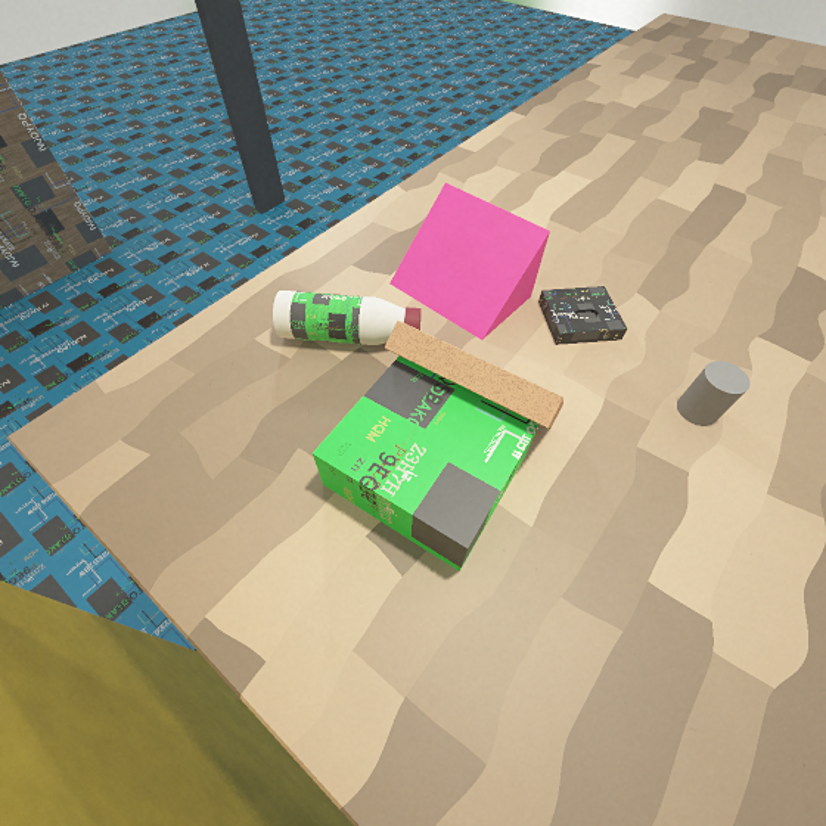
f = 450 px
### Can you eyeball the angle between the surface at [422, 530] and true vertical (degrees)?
1

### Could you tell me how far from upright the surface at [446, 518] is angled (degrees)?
90

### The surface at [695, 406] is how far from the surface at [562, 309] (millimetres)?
143

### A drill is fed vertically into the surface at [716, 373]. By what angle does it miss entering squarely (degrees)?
1

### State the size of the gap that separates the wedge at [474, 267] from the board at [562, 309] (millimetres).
9

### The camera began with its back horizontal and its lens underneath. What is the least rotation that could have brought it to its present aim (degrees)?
35

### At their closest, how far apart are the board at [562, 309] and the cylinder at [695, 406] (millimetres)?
75

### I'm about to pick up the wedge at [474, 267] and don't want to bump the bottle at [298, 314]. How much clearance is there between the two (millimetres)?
34

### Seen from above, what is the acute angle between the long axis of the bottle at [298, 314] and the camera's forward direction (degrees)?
85

